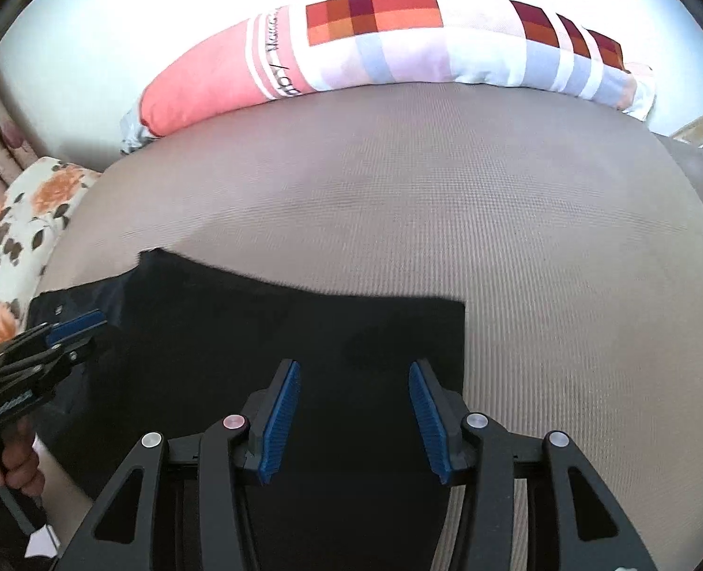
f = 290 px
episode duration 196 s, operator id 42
Question: Does point (265, 138) sit beyond the 9 inches mark from the camera? Write 1 for yes and 0 for no.
Answer: 1

Question: Tell me how far into the scene point (474, 62) sits, measured from the camera. Answer in a sentence.
Answer: It's about 10.4 inches away.

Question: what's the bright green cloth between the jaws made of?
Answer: It's black, not green; material unclear.

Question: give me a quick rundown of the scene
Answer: A dark piece of fabric is laid out on a greyish-brown padded surface, with a colorful patterned cloth bundle along the far edge and floral fabric at the left. A gripper with blue pads reaches in from the bottom, and a hand holding another gripper shows at the left edge.

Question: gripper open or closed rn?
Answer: The gripper at the bottom of the frame is open.

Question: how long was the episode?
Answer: 196 s

Question: Checking: how far is the spot at (285, 329) from my camera right now? Answer in a sentence.
Answer: The spot at (285, 329) sits about 6.7 inches away.

Question: Which has the larger distance to the camera, point (275, 307) or point (411, 144)? Answer in a sentence.
Answer: Point (411, 144) is further away.

